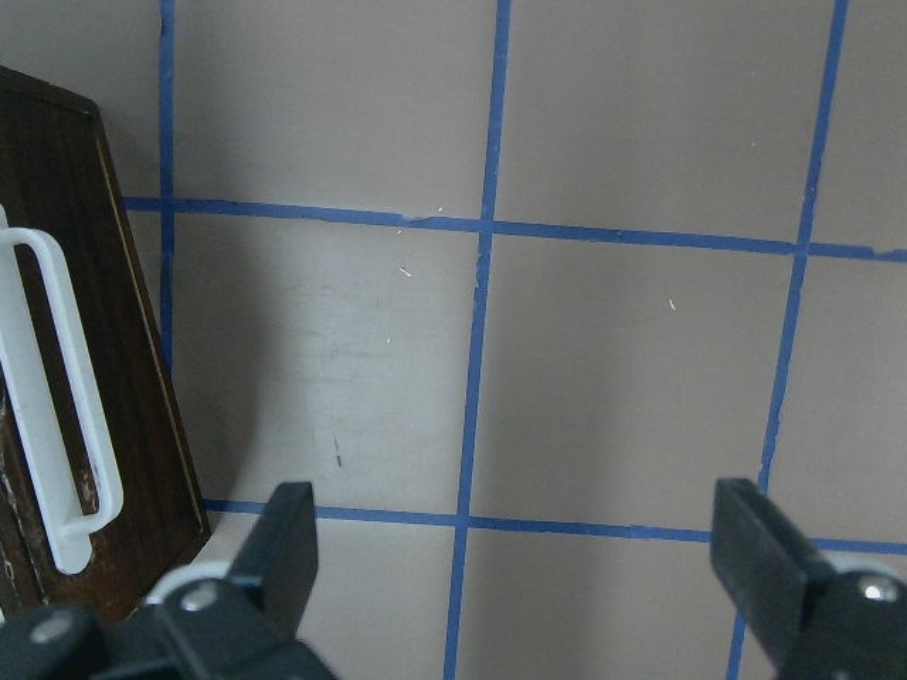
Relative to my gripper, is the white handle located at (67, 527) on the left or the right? Left
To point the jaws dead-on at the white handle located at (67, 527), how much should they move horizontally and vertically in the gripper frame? Left by 22.6 cm, down by 9.9 cm
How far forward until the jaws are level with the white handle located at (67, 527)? 16.8 cm
